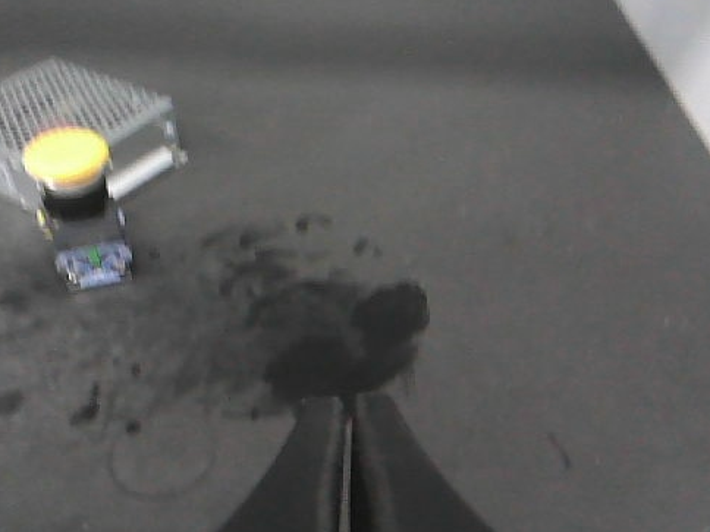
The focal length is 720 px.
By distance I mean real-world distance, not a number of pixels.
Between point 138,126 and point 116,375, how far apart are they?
6.74 inches

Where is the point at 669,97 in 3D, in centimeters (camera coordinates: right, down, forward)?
(24.2, -13.0, 56.6)

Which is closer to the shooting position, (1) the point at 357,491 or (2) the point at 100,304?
(1) the point at 357,491

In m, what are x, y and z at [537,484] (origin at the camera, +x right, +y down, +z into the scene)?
(0.075, 0.090, 0.300)

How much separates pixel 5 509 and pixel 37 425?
0.04 metres

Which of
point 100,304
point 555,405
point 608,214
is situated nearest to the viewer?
point 555,405

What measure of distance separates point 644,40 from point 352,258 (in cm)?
40.2

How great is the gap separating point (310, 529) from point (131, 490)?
239mm

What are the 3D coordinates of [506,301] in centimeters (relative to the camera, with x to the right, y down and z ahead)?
(8.0, 1.9, 38.5)

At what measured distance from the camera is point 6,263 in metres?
0.40

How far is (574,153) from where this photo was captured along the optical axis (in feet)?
1.65

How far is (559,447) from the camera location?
31.4 cm

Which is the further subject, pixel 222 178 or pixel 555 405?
pixel 222 178

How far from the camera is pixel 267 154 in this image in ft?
1.61

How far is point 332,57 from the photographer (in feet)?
2.00

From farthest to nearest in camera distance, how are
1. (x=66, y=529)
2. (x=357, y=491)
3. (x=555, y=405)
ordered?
(x=555, y=405) → (x=66, y=529) → (x=357, y=491)

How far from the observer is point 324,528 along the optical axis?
0.258 ft

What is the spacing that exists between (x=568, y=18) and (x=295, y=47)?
0.872ft

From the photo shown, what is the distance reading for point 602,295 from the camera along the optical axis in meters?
0.39

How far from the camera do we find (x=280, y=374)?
34.1 cm

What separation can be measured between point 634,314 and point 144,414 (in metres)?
0.25

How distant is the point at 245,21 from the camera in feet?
2.19

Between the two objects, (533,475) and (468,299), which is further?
(468,299)
